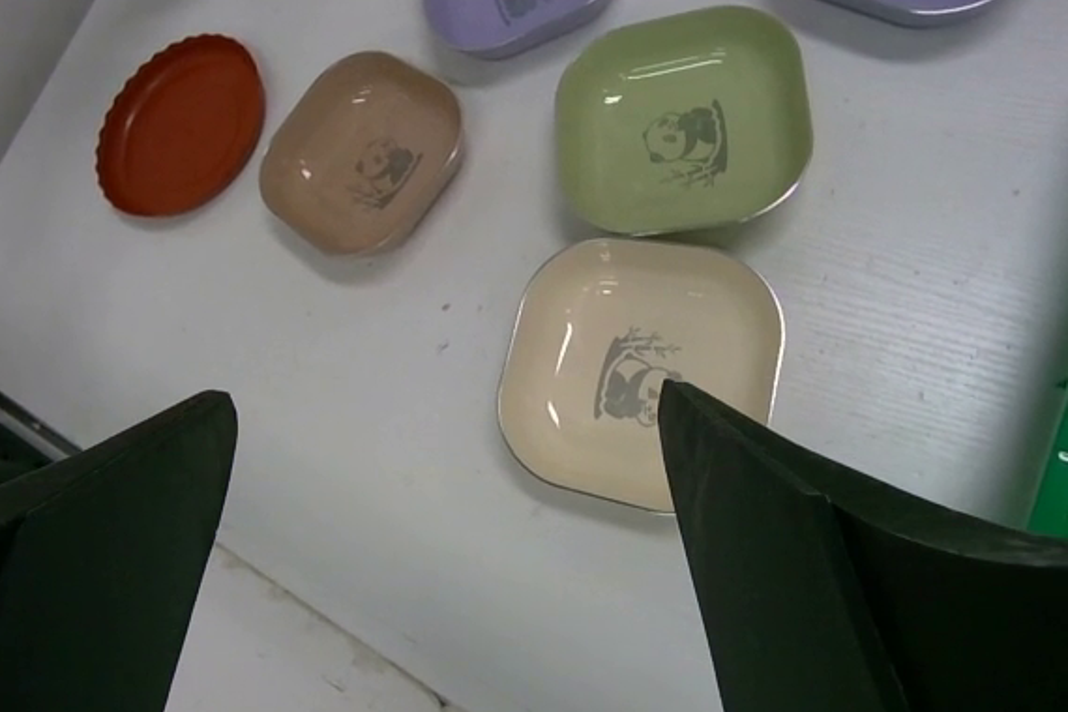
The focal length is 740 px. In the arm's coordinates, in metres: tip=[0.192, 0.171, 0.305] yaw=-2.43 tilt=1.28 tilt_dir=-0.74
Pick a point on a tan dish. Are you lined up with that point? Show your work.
Tan dish: at (621, 315)
Going straight down, the gripper lands at: (661, 529)
Offset right in the picture ~ -0.010 m
Offset up in the picture ~ 0.123 m
Picture right, in the arm's axes = (cos(yaw), sin(yaw)) = (cos(-2.43), sin(-2.43)) = (-0.757, -0.653)
Picture up, in the arm's axes = (-sin(yaw), cos(yaw)) = (0.653, -0.757)
Move = offset right * picture right + offset up * picture up = -0.010 * (-0.757, -0.653) + 0.123 * (0.653, -0.757) = (0.088, -0.087) m
Goal = tip + move = (0.192, 0.171) + (0.088, -0.087) = (0.280, 0.084) m
Distance to move = sqrt(0.088**2 + (-0.087)**2) = 0.124 m
Lined up (within 0.02 m)? 0.124 >= 0.02, so no
